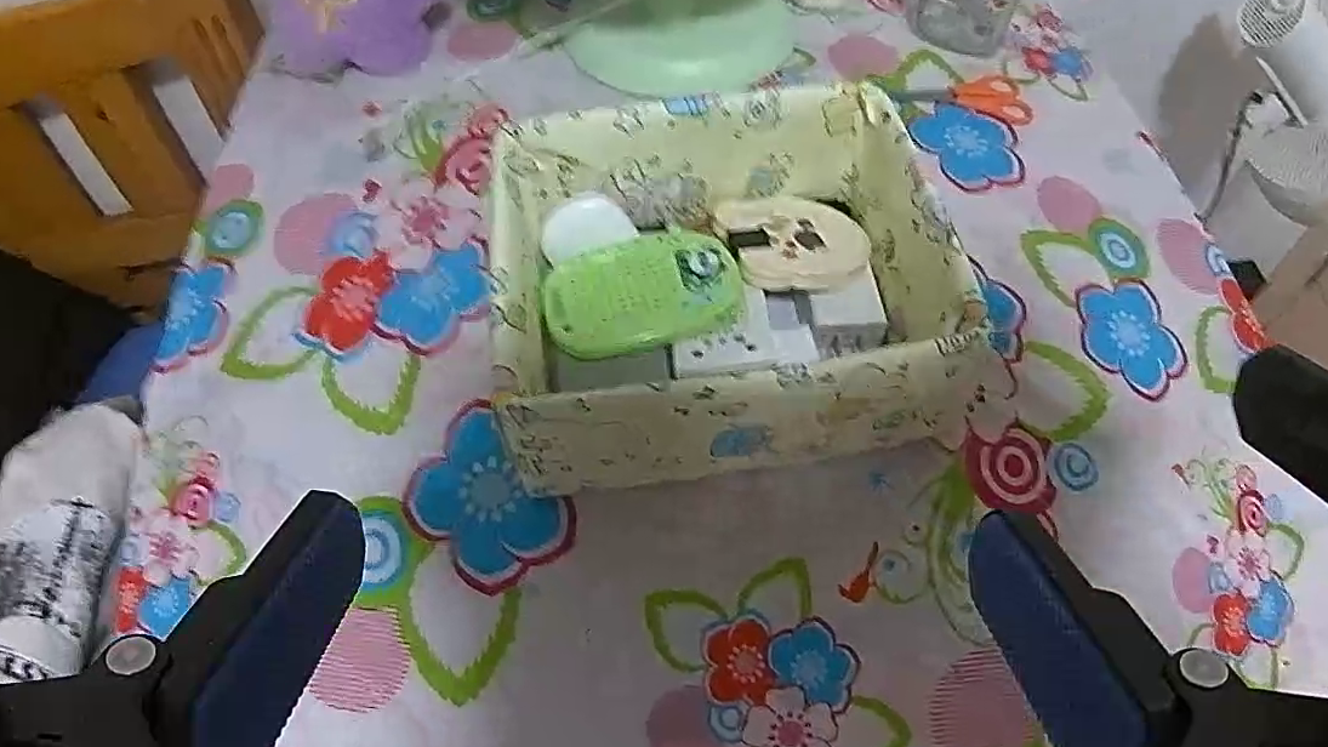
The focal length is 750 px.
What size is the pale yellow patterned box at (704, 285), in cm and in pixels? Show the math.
Actual span ≈ 19.6 cm
Opposite edges: (494, 312), (964, 253)
Span in pixels = √((964 - 494)² + (312 - 253)²) = 474 px
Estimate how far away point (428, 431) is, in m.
0.36
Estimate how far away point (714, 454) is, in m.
0.31
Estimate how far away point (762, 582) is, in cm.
31.7
